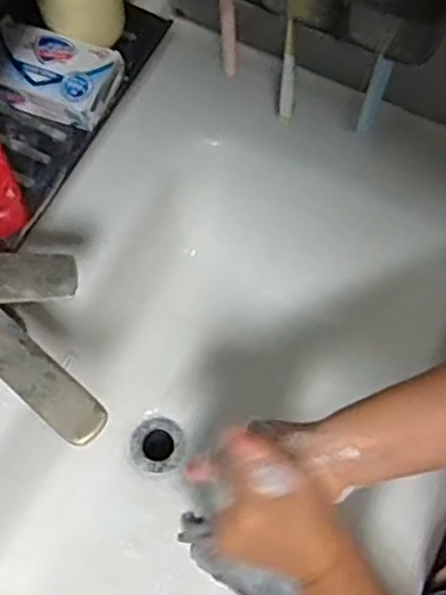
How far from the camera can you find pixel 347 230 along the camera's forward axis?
0.741 metres

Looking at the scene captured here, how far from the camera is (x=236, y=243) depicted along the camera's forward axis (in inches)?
30.42

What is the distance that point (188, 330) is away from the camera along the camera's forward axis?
31.12 inches

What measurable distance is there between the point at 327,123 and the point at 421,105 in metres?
0.095

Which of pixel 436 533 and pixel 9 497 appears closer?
pixel 436 533

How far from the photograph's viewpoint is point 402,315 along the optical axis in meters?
0.730

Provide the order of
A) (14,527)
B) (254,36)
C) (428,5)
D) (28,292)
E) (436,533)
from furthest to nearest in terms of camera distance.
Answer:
(254,36) > (14,527) > (436,533) > (28,292) > (428,5)

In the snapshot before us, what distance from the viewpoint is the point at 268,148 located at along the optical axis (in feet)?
2.401

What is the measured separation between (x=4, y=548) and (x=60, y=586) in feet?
0.218

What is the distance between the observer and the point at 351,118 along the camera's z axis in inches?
28.25

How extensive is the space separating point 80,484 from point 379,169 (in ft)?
1.466

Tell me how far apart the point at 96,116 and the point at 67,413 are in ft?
0.745

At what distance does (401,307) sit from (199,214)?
0.237 meters

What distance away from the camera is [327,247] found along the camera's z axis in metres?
0.755

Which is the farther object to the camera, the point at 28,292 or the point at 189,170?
the point at 189,170

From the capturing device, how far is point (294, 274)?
0.773m

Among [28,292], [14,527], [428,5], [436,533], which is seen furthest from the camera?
[14,527]

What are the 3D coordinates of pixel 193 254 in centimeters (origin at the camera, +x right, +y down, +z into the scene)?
(-3.3, -4.8, 78.0)

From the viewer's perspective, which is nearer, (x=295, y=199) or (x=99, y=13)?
(x=99, y=13)

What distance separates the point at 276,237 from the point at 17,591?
1.443 ft

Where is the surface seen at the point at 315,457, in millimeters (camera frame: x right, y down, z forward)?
(61, 105, 464)

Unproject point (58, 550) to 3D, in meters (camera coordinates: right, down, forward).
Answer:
(-0.164, 0.252, 0.699)

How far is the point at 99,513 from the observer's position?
2.378 ft
